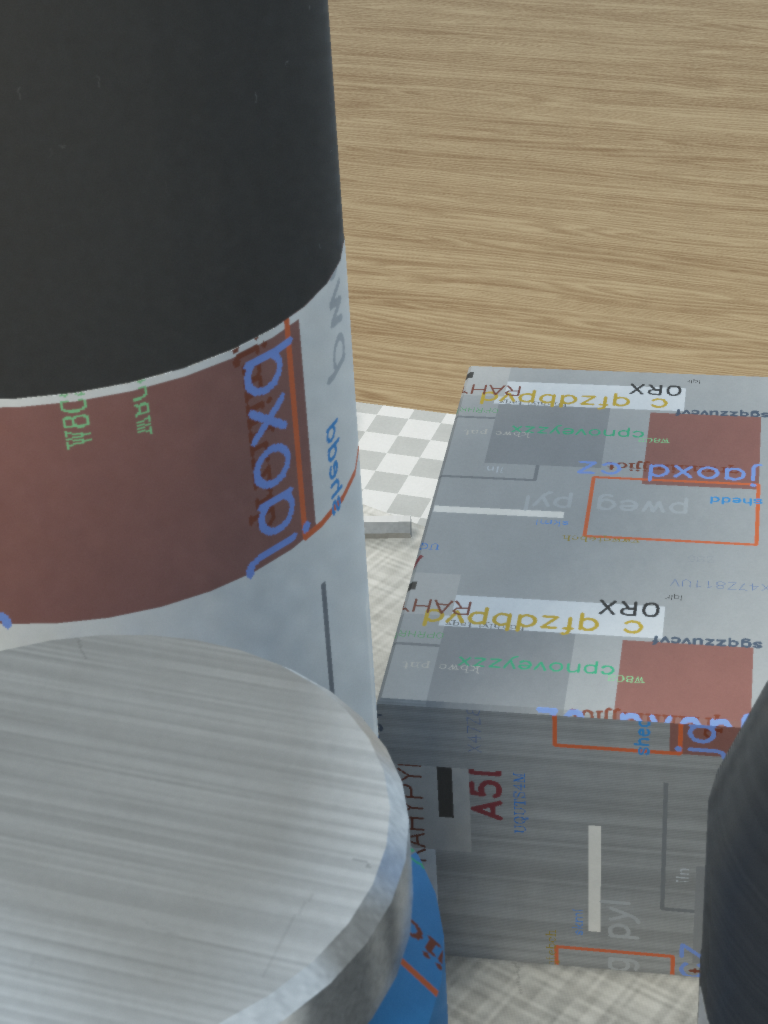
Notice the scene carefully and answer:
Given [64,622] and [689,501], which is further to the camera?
[689,501]

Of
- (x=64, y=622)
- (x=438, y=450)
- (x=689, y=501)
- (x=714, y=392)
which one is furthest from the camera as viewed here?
(x=438, y=450)

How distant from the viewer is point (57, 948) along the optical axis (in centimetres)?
21.2

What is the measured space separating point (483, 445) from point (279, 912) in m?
0.231

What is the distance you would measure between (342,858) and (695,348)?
1.941 metres

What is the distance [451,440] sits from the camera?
0.439m

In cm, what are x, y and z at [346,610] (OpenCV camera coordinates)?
(-0.6, 1.6, 32.8)

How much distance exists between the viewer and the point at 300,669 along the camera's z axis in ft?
1.047

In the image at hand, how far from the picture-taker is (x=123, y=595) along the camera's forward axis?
0.963 feet

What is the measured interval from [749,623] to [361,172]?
87.02 inches

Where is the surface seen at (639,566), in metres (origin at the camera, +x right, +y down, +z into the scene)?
(0.049, 0.010, 0.396)

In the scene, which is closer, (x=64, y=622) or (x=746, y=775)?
(x=746, y=775)

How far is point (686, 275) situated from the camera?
226.3 centimetres

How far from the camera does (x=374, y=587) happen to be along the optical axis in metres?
0.504

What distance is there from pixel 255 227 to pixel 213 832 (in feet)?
0.295

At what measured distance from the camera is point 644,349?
2127 mm

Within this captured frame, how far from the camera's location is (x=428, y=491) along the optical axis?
54.2 cm

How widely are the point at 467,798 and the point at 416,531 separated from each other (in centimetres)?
15.6

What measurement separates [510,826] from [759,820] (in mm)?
170

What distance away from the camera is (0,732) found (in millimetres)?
243

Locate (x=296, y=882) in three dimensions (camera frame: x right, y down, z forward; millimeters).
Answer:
(-9, 39, 219)

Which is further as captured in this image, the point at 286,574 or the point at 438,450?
the point at 438,450

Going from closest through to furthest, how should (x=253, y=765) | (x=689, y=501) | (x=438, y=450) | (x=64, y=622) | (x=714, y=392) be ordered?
(x=253, y=765) → (x=64, y=622) → (x=689, y=501) → (x=714, y=392) → (x=438, y=450)
